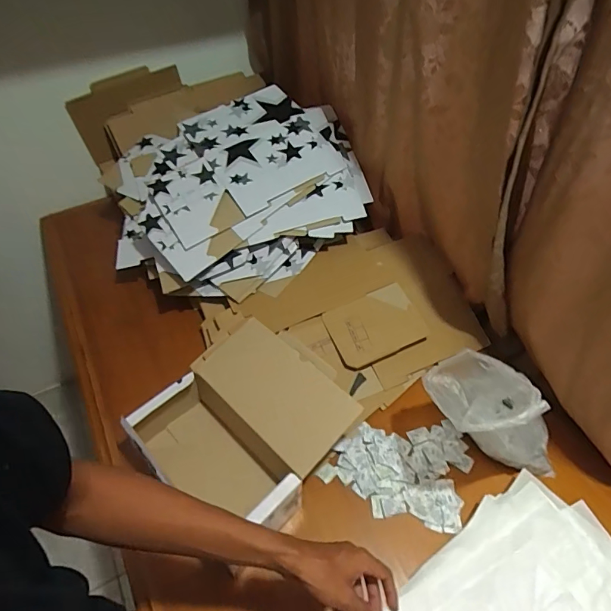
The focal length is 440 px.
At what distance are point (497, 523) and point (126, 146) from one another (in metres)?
1.169

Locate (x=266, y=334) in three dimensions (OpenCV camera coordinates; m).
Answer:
(-0.071, 0.053, 0.789)

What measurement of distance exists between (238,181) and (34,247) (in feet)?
2.234

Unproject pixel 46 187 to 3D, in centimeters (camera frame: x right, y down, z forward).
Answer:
(-68.5, -31.3, 115.4)

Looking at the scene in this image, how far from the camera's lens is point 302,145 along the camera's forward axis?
1.000m

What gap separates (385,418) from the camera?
82.7 cm

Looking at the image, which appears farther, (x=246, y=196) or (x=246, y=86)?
(x=246, y=86)

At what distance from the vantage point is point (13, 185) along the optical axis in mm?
1137

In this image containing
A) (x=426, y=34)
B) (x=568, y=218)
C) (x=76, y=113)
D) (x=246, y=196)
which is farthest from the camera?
(x=76, y=113)

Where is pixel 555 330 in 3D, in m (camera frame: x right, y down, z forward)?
(0.409, 0.040, 0.712)

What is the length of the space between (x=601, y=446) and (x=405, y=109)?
0.678 m

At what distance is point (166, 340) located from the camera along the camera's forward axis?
37.46 inches

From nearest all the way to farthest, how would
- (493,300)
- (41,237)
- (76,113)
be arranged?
(493,300) < (76,113) < (41,237)

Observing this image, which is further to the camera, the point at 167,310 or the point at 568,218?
the point at 167,310

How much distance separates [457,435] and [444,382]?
16.0cm

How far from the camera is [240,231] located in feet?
2.992

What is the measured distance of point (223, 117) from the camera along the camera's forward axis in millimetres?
1001

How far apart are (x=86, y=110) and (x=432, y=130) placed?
82.4 cm

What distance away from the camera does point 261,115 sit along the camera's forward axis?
3.347ft

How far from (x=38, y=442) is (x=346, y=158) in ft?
2.786

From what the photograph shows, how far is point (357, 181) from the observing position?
99.1 centimetres

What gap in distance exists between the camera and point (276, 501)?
0.625 metres

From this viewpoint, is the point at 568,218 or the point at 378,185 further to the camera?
the point at 378,185
